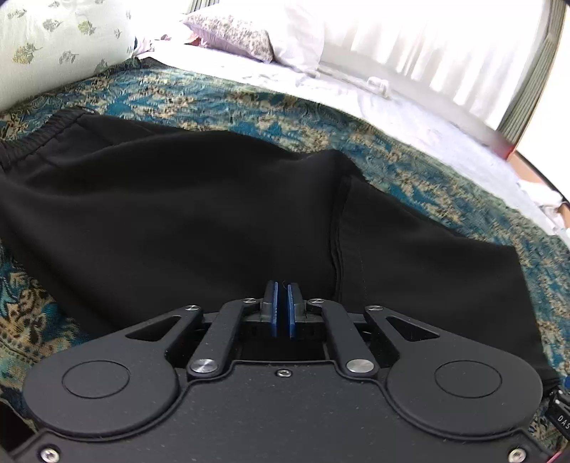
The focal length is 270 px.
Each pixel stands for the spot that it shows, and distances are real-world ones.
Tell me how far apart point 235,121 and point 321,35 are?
3.205 feet

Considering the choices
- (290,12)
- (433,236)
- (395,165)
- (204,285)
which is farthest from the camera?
(290,12)

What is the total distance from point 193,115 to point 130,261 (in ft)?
0.902

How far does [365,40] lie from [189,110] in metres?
1.443

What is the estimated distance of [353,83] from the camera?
1082 millimetres

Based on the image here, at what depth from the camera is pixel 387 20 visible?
114.9cm

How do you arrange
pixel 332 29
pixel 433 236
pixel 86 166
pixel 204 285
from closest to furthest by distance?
pixel 204 285 < pixel 86 166 < pixel 433 236 < pixel 332 29

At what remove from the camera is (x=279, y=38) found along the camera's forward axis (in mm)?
830

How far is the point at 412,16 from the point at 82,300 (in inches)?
72.28

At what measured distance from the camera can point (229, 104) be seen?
1.345 ft

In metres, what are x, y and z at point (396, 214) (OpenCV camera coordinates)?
(0.116, -0.011, 0.258)

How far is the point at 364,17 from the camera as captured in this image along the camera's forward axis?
46.21 inches

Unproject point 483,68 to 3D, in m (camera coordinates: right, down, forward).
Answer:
(1.300, -1.018, 1.134)

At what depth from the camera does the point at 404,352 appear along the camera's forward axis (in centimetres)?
6.3

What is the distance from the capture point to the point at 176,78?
466 mm

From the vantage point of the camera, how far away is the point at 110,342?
6.2 centimetres

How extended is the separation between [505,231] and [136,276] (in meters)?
0.620

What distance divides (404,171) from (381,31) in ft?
4.543

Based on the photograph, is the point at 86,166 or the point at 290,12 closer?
the point at 86,166

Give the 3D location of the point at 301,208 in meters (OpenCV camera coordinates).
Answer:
(0.014, -0.014, 0.212)

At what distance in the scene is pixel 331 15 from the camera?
1.207 metres

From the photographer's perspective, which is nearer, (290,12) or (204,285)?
(204,285)

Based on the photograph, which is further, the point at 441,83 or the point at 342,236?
the point at 441,83
